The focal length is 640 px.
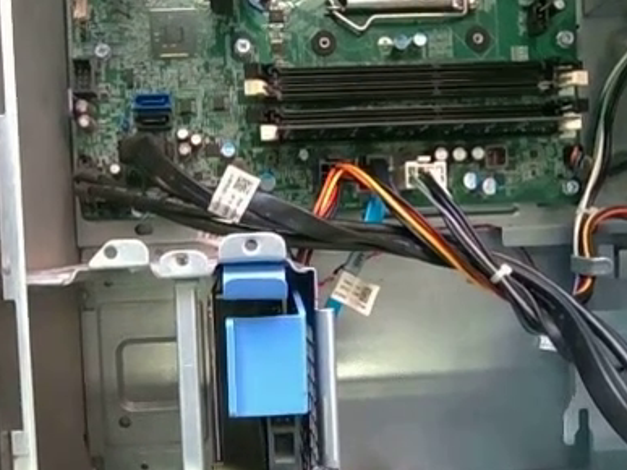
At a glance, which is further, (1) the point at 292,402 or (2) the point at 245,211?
(2) the point at 245,211

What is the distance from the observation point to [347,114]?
30.2cm

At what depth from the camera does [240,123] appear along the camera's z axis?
30.5cm

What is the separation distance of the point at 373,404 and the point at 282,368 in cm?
17.6

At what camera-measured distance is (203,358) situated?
169 mm

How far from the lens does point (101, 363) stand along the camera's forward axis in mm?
308

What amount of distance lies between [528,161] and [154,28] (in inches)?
7.57

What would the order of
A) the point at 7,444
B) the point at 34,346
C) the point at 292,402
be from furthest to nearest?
1. the point at 34,346
2. the point at 292,402
3. the point at 7,444

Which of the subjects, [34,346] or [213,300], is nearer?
[213,300]

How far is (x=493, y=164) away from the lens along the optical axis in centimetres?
31.6

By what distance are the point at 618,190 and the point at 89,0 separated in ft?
0.909

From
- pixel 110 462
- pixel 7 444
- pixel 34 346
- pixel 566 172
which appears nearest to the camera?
pixel 7 444

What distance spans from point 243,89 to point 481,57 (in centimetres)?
11.7

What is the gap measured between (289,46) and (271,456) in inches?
8.04

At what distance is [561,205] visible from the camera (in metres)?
0.336

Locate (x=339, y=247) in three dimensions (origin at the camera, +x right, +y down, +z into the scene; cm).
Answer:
(1.0, 0.5, 25.9)

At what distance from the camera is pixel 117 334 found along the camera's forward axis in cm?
31.0

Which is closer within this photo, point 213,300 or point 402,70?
point 213,300

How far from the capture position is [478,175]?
0.318 m

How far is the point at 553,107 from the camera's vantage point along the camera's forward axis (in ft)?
1.028

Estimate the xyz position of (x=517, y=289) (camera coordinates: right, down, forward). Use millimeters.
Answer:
(81, 22, 263)

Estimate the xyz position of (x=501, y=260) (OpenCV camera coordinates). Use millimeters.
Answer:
(76, 10, 266)

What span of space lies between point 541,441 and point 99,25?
306 mm
